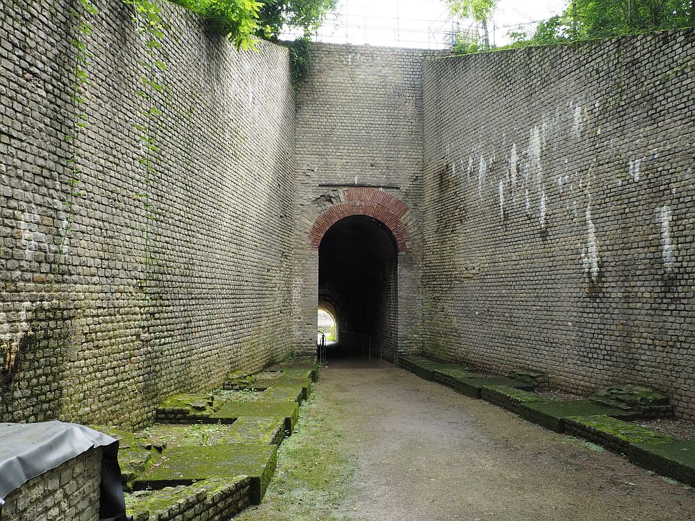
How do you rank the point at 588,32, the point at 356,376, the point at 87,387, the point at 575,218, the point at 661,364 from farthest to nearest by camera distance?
the point at 356,376, the point at 588,32, the point at 575,218, the point at 661,364, the point at 87,387

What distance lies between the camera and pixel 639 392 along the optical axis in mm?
7312

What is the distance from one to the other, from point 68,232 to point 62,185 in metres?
0.48

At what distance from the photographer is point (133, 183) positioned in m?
6.39

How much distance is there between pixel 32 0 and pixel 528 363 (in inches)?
376

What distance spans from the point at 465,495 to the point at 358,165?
11.1 m

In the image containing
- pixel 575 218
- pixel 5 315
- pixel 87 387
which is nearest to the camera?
pixel 5 315

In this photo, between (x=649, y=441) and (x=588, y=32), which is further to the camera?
(x=588, y=32)

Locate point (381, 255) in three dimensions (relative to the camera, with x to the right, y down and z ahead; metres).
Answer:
(1.12, -0.15, 16.55)

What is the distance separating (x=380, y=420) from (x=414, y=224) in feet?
25.6

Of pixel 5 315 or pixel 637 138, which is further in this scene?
pixel 637 138

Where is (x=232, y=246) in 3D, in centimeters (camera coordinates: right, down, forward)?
(-232, -29, 1003)

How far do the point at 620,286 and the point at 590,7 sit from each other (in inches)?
261

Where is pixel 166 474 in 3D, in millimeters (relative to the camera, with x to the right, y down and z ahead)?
(-1689, 2001, 4641)

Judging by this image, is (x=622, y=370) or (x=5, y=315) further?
(x=622, y=370)

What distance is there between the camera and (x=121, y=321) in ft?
20.1

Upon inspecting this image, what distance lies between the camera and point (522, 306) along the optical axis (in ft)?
33.3

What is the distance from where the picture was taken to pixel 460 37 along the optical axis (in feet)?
50.4

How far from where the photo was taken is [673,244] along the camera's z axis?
23.2 feet

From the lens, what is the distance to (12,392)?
4332 mm

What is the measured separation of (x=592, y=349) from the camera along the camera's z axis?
27.5 feet

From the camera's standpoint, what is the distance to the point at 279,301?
13430mm

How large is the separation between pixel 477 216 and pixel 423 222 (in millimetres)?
2940
